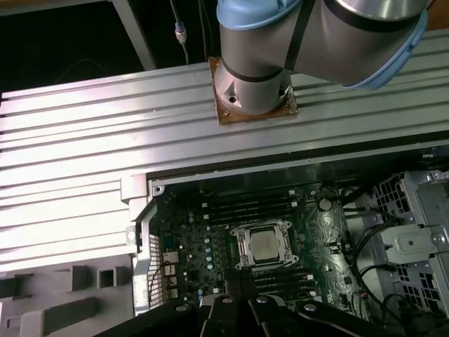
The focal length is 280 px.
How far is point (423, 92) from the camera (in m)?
0.558
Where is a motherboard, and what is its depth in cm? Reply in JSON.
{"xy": [287, 233], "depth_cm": 46.0}
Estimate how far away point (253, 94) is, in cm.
48.8
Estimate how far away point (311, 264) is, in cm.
44.6
